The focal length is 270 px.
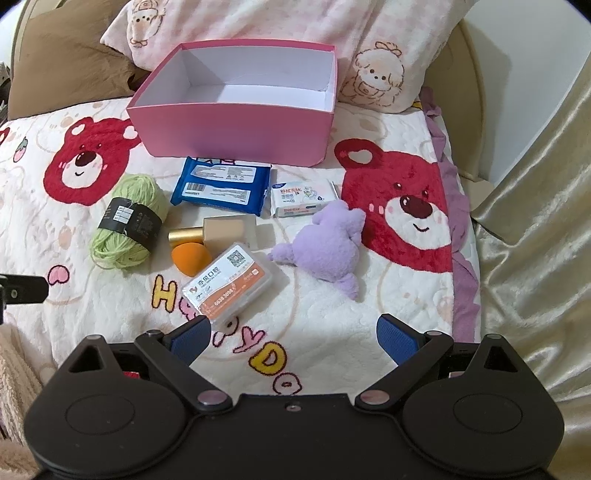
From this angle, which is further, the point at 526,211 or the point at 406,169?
the point at 526,211

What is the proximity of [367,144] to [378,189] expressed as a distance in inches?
3.66

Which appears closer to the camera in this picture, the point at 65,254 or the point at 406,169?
the point at 65,254

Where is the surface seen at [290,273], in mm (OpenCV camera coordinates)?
(-3, 23, 319)

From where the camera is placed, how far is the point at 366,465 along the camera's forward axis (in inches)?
1.46

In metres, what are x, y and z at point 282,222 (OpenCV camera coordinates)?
(-0.015, -0.040, 0.351)

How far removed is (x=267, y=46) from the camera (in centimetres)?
37.3

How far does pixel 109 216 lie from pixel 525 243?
81.7cm

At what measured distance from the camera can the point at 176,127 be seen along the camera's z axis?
0.33m

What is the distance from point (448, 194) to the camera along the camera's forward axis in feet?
1.25

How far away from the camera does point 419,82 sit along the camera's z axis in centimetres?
40.3

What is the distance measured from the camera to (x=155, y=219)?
292 mm

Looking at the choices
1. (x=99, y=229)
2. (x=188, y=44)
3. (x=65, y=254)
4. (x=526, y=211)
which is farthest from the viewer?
(x=526, y=211)

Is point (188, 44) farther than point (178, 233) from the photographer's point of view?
Yes

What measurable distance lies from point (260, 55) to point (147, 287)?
16.46 inches

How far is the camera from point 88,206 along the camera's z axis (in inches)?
13.25

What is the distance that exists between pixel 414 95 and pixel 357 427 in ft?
1.83

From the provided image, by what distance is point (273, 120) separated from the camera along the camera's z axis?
309mm

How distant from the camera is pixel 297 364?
0.27 m

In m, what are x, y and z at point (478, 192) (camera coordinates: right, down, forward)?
(0.600, -0.199, 0.730)

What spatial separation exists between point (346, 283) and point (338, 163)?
19.2 cm

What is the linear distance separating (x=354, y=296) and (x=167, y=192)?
0.947 feet

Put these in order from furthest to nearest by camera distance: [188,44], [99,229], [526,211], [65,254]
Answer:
[526,211]
[188,44]
[65,254]
[99,229]
